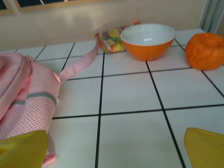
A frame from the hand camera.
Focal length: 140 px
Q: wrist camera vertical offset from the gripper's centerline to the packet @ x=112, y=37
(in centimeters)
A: up 2.1
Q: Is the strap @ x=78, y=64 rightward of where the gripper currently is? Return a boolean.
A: false
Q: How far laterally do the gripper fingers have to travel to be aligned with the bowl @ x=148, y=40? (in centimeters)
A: right 8.5
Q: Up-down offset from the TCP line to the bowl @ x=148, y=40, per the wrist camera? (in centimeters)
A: up 2.1
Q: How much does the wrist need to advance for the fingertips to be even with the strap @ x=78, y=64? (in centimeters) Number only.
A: 24.0
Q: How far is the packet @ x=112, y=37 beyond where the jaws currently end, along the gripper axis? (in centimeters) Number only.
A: 32.1
